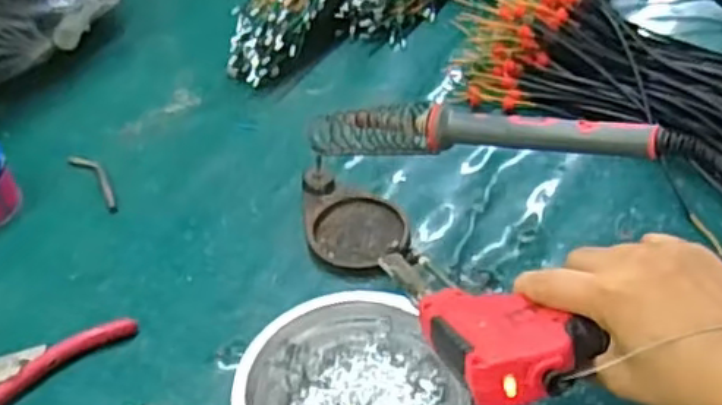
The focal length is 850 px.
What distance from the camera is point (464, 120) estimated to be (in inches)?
19.43

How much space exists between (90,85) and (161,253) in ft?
0.674

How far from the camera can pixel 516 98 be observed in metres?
0.663

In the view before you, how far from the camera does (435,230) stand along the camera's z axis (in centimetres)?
58.2

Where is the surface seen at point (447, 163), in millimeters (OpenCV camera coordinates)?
(64, -29, 626)

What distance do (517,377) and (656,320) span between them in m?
0.068

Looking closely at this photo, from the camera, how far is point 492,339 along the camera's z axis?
400mm

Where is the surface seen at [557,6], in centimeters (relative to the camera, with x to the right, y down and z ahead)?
(15.5, -15.5, 66.9)

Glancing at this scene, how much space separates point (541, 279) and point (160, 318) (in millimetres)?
246

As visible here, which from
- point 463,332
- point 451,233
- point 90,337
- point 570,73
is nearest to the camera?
point 463,332

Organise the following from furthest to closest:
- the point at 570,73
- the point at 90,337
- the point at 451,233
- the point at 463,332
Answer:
1. the point at 570,73
2. the point at 451,233
3. the point at 90,337
4. the point at 463,332

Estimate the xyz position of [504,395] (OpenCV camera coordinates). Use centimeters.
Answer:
(6.6, 8.9, 38.8)

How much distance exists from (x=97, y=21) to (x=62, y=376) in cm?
36.7

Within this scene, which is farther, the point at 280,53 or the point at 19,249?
the point at 280,53

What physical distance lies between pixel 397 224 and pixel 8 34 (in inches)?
13.14

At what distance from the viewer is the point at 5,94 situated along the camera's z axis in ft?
2.305

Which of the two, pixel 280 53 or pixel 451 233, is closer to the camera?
pixel 451 233

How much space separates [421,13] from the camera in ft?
2.455

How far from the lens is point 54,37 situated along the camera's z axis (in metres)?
0.697

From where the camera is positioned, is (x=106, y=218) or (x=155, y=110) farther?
(x=155, y=110)

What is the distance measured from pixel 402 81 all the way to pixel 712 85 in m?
0.242

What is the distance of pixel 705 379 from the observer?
363 millimetres

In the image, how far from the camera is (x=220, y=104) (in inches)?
26.92
